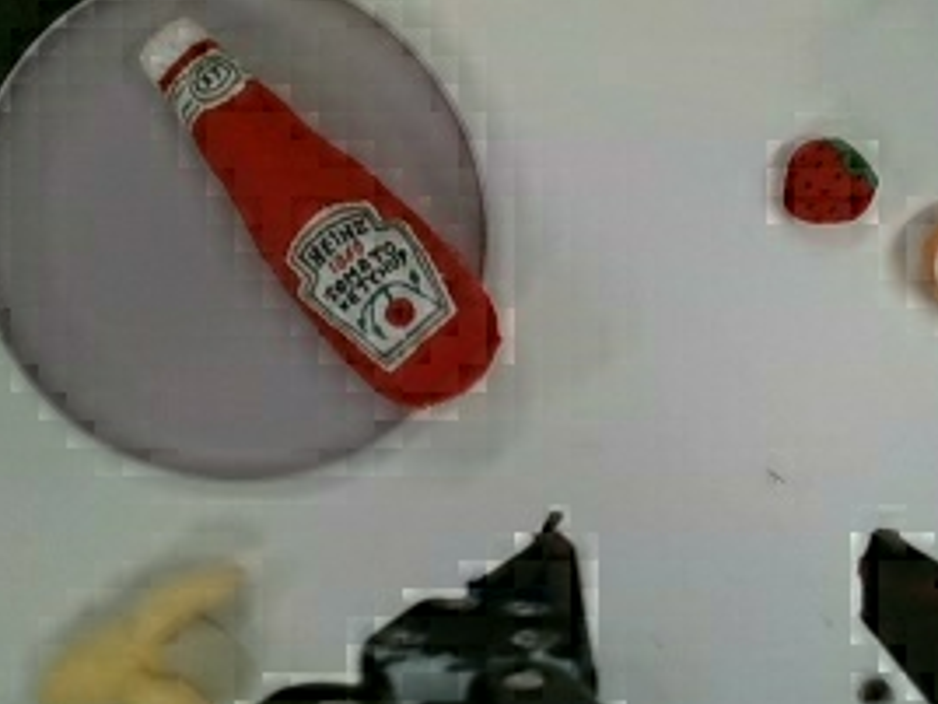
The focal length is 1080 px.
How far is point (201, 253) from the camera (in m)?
0.512
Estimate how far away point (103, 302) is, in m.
0.510
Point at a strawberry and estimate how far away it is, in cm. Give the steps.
Position in the image: (827, 180)
Edges: (785, 180), (876, 180)
Size in the image = 876 − 785 = 91 px
Actual size ≈ 4.5 cm
Depth = focal length × actual size ÷ size in the image = 1080 × 4.5 ÷ 91 = 53.4 cm
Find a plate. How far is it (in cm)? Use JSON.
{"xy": [89, 355], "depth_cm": 51.0}
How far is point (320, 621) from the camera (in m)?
0.533
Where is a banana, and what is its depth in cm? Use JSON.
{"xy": [134, 656], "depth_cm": 51.8}
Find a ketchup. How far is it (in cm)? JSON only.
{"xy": [316, 239], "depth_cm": 47.3}
